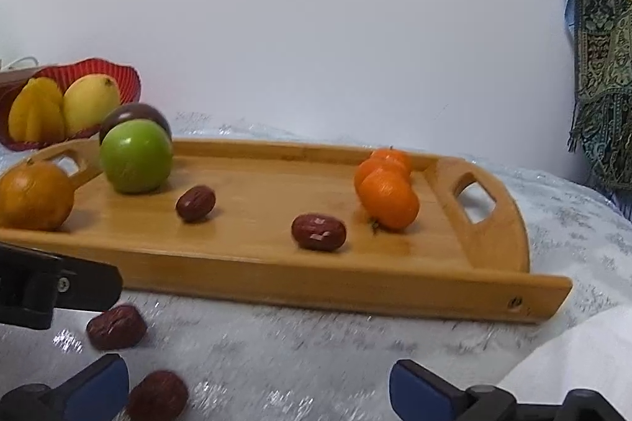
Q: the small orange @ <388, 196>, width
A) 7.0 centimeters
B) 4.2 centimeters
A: B
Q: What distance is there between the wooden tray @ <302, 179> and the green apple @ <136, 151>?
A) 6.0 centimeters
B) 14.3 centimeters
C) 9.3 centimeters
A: B
